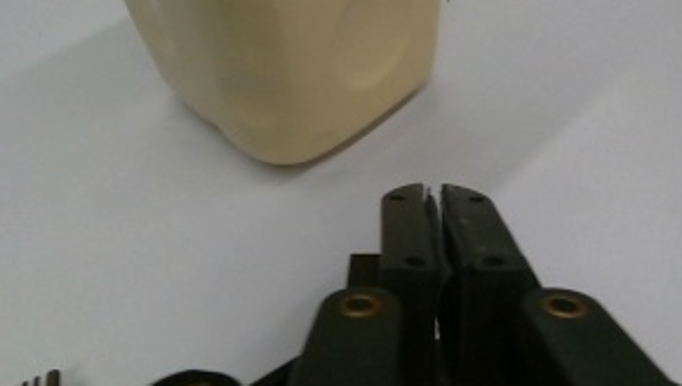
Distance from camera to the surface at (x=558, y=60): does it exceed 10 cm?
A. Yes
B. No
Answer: A.
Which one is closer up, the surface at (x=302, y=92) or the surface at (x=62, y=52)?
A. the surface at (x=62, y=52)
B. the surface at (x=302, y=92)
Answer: B.
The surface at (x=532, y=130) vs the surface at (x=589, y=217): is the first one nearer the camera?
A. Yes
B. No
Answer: B.
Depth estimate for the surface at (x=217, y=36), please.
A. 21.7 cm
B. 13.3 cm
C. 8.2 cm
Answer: B.
